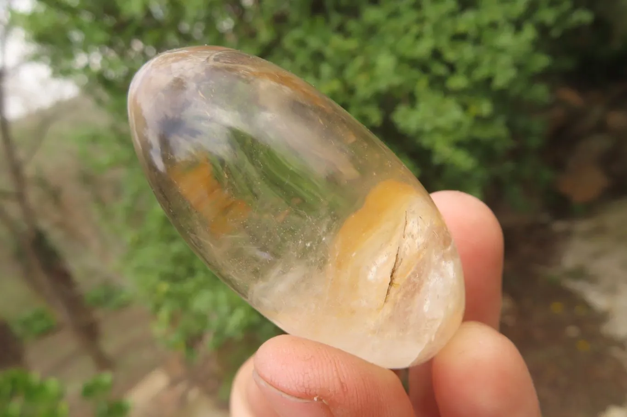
Prompt: width check, the polished quartz palm stone vs 0.48 in: is it wider
(yes/no)
Response: yes

Prompt: real length of the polished quartz palm stone (inches)? Leave out the unit.
Response: 2.3

Prompt: How far is the polished quartz palm stone from where the picture was taken (inches)? Leave out the unit.
Response: 3.4

